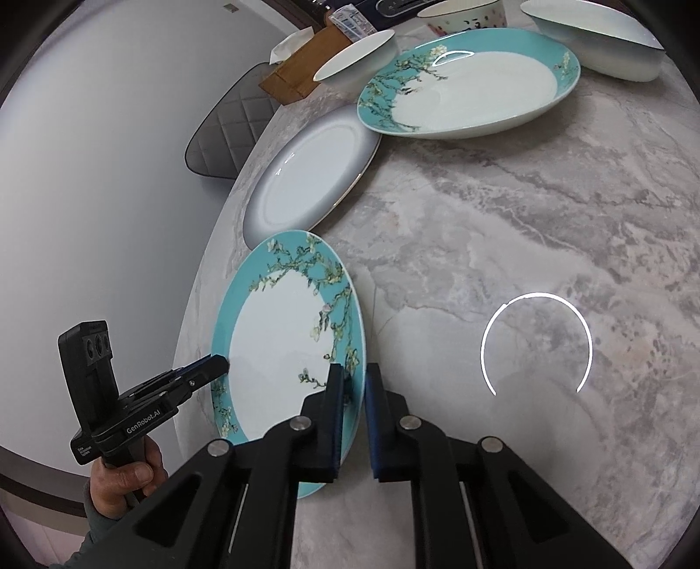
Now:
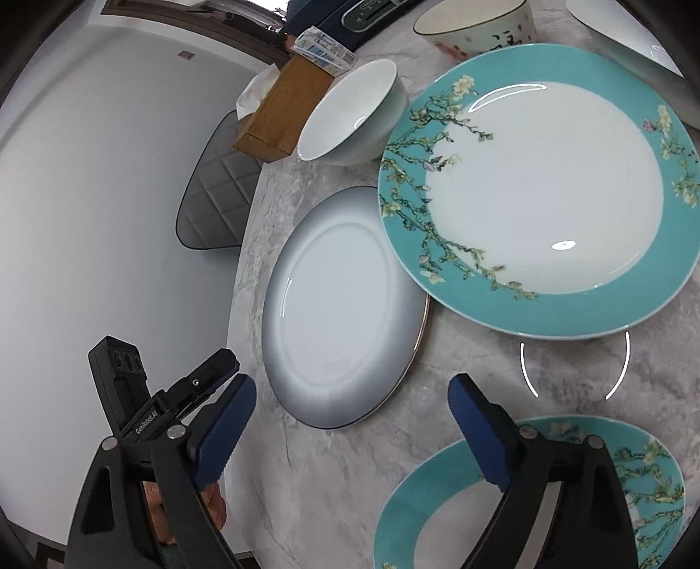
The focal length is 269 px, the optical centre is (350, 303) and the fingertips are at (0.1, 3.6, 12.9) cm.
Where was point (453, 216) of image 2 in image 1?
[406, 114]
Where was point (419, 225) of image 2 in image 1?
[382, 114]
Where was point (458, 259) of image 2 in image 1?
[401, 128]
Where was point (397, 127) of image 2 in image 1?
[384, 68]
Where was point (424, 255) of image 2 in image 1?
[379, 123]
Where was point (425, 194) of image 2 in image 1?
[391, 104]
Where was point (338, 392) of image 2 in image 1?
[291, 224]
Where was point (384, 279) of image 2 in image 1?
[350, 151]
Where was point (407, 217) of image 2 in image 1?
[374, 110]
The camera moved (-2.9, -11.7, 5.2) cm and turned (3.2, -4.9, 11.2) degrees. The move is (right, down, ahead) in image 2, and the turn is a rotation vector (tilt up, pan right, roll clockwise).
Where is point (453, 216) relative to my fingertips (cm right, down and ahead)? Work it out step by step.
In image 1: (406, 114)
Lens distortion: too large to triangulate
Depth ≈ 15.1 cm
Right of the camera ≈ 6.4 cm
Down from the camera ≈ -5.4 cm
From the fingertips = (right, down, depth) − fingertips = (6.4, -5.4, 15.1) − (0.1, 3.6, 12.9) = (6.3, -9.0, 2.2) cm
Between the fingers? no
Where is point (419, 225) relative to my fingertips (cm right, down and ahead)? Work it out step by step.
In image 1: (382, 114)
Lens distortion: too large to triangulate
Depth ≈ 15.4 cm
Right of the camera ≈ 4.2 cm
Down from the camera ≈ -4.7 cm
From the fingertips = (right, down, depth) − fingertips = (4.2, -4.7, 15.4) − (0.1, 3.6, 12.9) = (4.1, -8.3, 2.5) cm
Between the fingers? no
